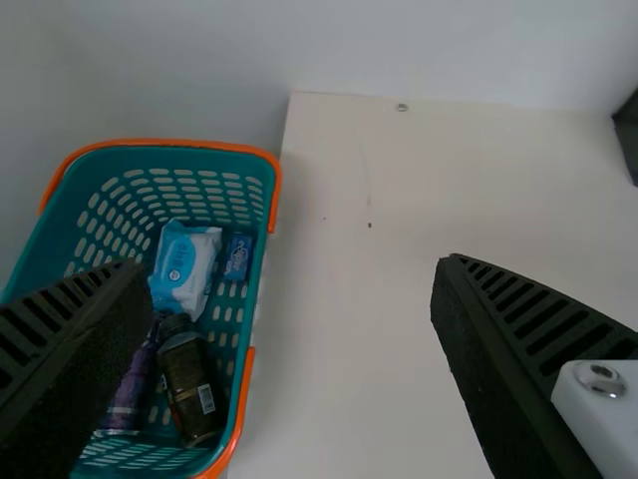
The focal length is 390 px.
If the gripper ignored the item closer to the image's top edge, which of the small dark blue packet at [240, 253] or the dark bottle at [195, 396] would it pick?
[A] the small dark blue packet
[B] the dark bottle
[B] the dark bottle
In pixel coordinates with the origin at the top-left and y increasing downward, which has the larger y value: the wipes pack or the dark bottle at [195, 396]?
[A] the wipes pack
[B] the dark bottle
[B] the dark bottle
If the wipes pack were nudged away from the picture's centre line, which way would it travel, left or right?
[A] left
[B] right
[A] left
